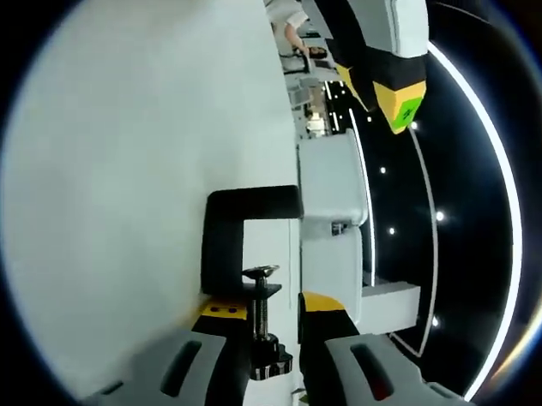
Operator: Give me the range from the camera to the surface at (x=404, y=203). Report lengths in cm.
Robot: 308.7
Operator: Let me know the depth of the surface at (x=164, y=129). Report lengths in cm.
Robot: 6.4
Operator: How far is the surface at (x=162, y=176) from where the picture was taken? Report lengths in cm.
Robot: 6.5
